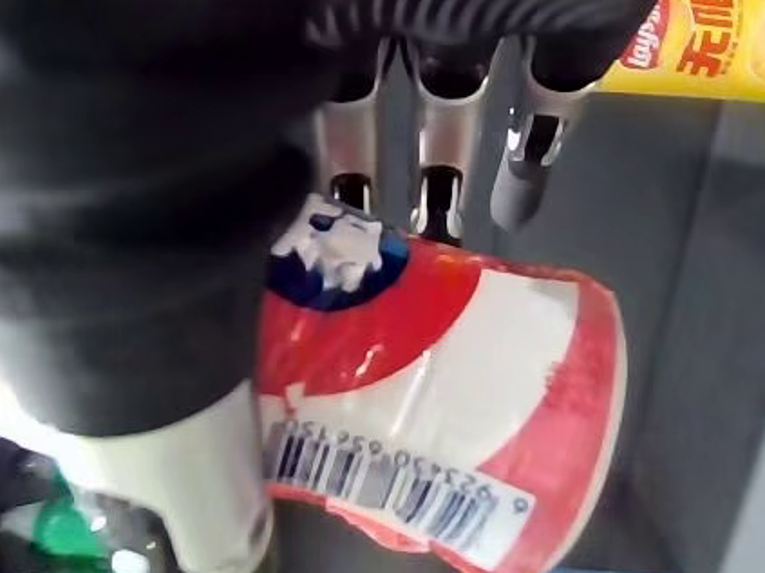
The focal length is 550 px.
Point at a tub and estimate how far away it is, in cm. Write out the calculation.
Location: (454, 403)
Endpoints: (404, 550), (465, 251)
Span in the image = sqrt((465 - 404)^2 + (550 - 251)^2) = 305 px
Real span: about 5.4 cm
Distance from the camera = focal length * real span / span in the image = 550 * 5.4 / 305 = 9.7 cm
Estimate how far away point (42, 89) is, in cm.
4.3
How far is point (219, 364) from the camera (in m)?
0.066
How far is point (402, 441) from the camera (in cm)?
8.9
